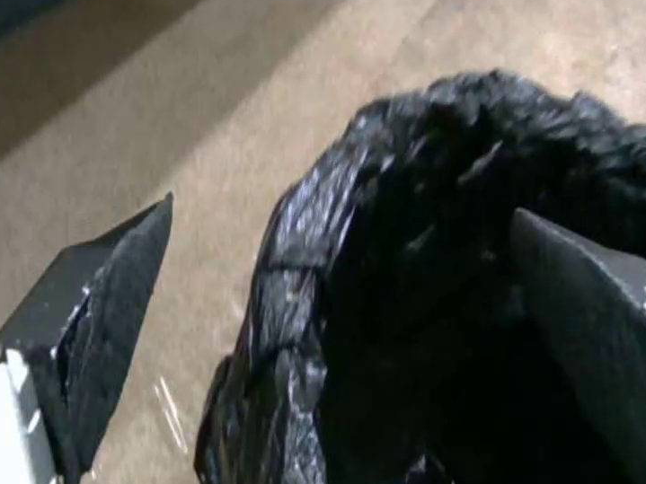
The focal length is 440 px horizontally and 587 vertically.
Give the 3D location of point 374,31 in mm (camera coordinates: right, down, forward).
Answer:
(86, -269, 741)

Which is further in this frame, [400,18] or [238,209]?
[400,18]

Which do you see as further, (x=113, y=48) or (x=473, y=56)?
(x=473, y=56)

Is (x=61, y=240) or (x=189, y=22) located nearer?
(x=61, y=240)

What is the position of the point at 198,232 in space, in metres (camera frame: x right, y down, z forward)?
(-0.140, -0.009, 0.485)

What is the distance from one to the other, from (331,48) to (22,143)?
439 mm

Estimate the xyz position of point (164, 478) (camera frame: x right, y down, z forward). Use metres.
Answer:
(-0.134, 0.150, 0.369)

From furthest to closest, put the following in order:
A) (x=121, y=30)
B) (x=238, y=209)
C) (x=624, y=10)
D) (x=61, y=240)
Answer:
(x=624, y=10), (x=121, y=30), (x=238, y=209), (x=61, y=240)

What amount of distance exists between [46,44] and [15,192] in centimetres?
19.1

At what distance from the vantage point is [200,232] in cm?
48.6

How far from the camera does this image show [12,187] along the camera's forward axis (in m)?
0.453

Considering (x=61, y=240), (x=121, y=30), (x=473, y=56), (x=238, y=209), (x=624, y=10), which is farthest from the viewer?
(x=624, y=10)

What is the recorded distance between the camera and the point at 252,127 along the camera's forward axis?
1.891ft

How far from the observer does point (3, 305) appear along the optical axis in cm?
39.7

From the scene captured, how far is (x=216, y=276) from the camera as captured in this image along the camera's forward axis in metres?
0.467

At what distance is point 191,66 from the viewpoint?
60.1 cm

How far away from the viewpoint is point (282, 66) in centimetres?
64.5

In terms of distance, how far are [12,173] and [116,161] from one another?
106mm

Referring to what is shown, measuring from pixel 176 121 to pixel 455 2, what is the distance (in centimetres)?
58.7

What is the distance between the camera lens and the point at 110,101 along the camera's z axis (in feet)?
1.766

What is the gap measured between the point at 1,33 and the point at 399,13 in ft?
2.020

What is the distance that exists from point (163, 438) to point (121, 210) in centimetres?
19.9

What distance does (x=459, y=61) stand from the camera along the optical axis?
761 millimetres
